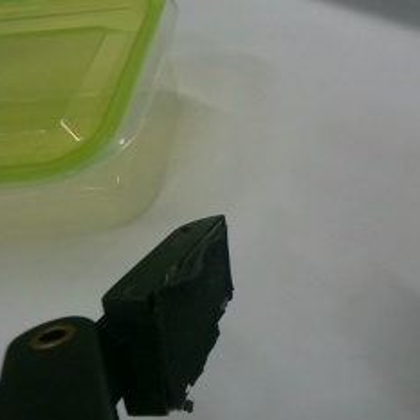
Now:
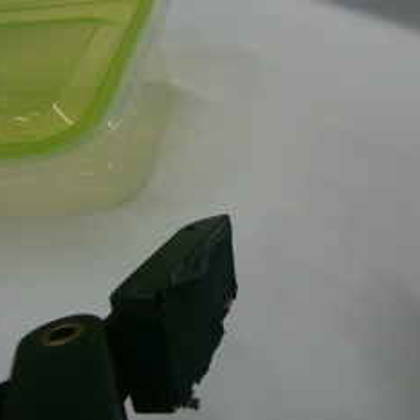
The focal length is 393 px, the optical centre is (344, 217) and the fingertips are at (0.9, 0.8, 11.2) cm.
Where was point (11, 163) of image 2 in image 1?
[18, 184]
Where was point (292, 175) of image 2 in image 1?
[305, 185]
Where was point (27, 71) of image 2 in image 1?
[32, 83]
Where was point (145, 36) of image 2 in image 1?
[154, 45]
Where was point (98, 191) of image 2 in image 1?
[107, 208]
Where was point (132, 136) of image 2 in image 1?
[140, 147]
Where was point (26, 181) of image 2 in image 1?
[31, 198]
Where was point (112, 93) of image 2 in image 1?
[123, 106]
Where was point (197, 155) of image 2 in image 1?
[208, 168]
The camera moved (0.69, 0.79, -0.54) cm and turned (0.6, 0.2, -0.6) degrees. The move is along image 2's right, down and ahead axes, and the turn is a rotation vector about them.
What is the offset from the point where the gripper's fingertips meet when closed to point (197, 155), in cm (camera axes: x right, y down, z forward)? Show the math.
In image 1: (208, 168)
Lens distortion: small
Without the rotation = (208, 168) rotated by (-0.6, -0.2, 0.6) degrees = (207, 171)
Disparity in y = 171 - 155 = 16 px
Pixels from centre = 171 - 217 = -46 px
Depth = (focal length · move down - pixels from centre · move ahead) / disparity = (393 · 0.79 - (-46) · (-0.54)) / 16 = (310.47 - 24.84) / 16 = 285.63 / 16 = 17.9 cm
Right of the camera = (x - centre x) · depth / focal length = (197 - 344) · 17.9 / 393 = -6.7 cm
Down from the camera = (y - centre y) · depth / focal length = (155 - 217) · 17.9 / 393 = -2.8 cm
From the fingertips = (right, down, depth) - fingertips = (-6.7, -2.8, 17.9) - (0.9, 0.8, 11.2) = (-7.6, -3.6, 6.7) cm
Between the fingers? no
